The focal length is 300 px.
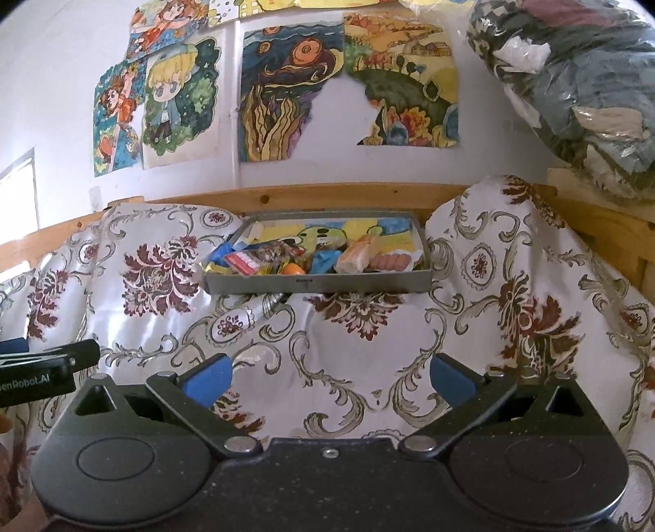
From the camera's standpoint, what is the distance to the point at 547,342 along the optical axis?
24.0 centimetres

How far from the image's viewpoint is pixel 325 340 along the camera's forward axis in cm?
38.3

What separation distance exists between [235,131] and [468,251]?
595 millimetres

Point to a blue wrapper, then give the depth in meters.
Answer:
(327, 260), 0.466 meters

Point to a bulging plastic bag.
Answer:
(581, 90)

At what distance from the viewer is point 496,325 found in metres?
0.32

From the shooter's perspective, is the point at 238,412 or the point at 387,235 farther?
the point at 387,235

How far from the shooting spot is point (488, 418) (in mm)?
63

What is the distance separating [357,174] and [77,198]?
966mm

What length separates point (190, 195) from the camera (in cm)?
67.7

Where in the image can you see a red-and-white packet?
(242,262)

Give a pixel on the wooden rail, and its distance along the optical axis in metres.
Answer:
(327, 196), 0.635 metres

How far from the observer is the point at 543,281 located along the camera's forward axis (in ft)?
0.97

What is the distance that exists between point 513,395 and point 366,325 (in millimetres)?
312

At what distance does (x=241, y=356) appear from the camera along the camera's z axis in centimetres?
35.8

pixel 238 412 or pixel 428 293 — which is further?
pixel 428 293

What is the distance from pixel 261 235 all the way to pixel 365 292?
299mm

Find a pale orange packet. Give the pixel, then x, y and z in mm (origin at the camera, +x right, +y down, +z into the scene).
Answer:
(358, 252), at (40, -44, 448)

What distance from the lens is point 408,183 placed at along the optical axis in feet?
2.00

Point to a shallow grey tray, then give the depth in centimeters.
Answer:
[319,282], 43.7 centimeters

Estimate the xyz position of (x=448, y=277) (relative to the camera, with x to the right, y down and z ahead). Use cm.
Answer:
(17.7, -0.8, 43.9)

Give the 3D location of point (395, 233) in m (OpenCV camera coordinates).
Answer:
(0.127, -0.096, 0.593)

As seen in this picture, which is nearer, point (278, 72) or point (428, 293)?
point (428, 293)
